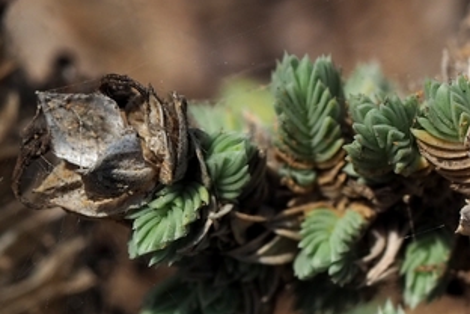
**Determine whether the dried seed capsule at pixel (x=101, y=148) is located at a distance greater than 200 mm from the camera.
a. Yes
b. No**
b. No

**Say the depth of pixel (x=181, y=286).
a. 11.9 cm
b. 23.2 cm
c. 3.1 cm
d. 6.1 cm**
a. 11.9 cm

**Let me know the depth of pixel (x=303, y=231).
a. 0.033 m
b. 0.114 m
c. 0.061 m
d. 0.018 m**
b. 0.114 m

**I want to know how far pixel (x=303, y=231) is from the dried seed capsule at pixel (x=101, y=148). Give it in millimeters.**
16 mm.

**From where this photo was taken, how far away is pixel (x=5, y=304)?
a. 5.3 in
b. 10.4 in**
a. 5.3 in

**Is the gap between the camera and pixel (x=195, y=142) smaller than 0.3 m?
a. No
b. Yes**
b. Yes

